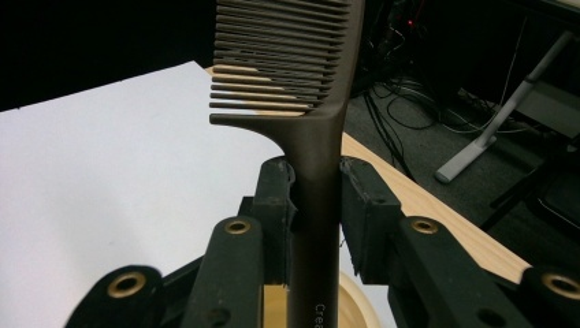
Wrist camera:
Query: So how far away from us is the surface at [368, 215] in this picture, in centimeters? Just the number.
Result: 7.1
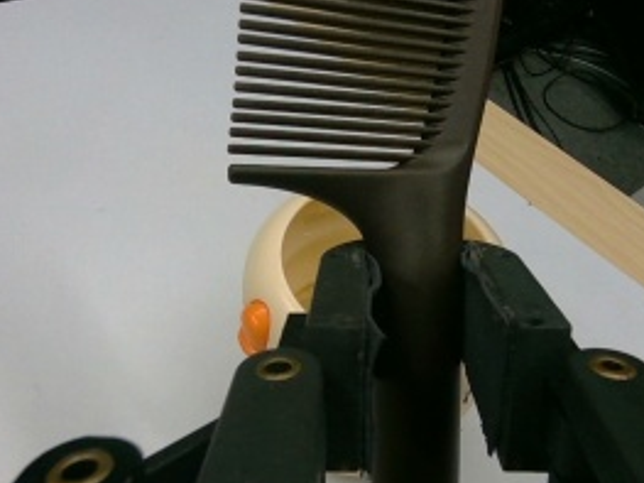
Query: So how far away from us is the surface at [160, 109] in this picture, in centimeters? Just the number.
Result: 39.0
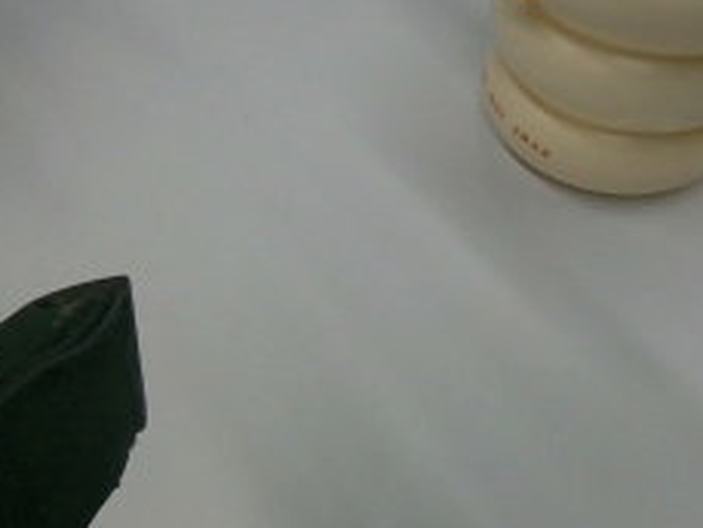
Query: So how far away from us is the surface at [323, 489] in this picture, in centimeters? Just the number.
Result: 19.6
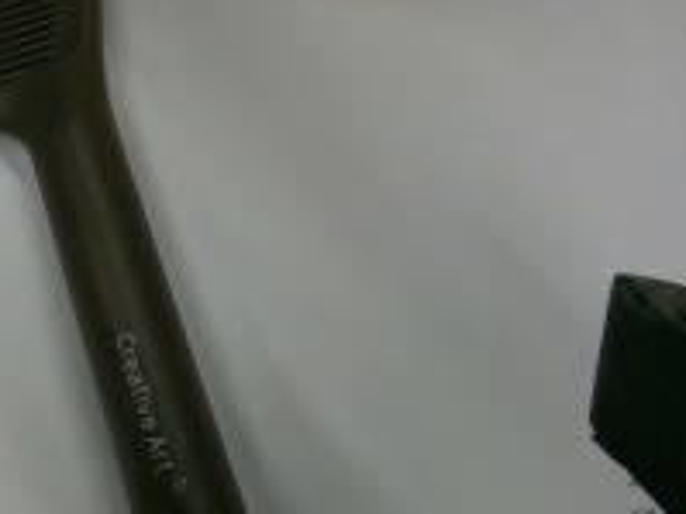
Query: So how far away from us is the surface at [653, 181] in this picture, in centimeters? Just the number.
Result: 18.3
